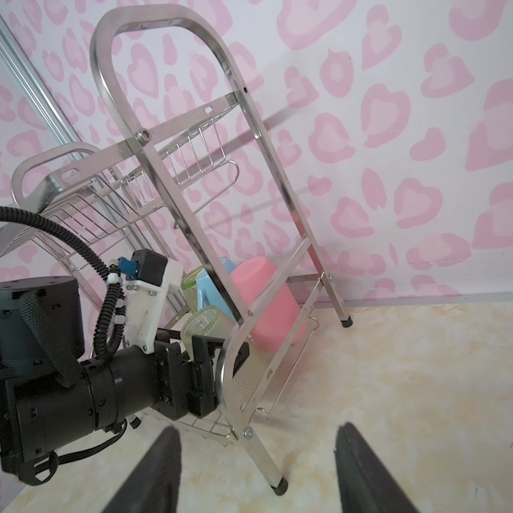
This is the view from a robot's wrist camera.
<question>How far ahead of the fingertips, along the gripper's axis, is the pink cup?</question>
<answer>26.4 centimeters.</answer>
